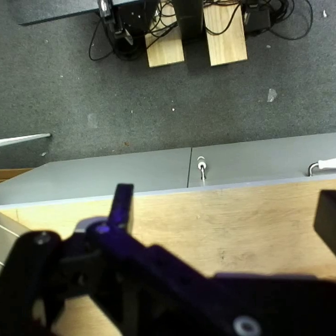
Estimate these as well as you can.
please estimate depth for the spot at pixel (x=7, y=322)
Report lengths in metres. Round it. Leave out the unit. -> 0.08
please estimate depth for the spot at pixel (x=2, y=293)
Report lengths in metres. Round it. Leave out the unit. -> 0.08
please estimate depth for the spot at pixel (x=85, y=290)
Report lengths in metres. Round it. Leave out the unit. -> 0.12
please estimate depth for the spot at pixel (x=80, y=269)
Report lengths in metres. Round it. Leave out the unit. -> 0.11
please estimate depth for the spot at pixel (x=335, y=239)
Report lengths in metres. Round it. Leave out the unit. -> 0.14
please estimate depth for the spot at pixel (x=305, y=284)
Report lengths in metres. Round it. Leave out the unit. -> 0.10
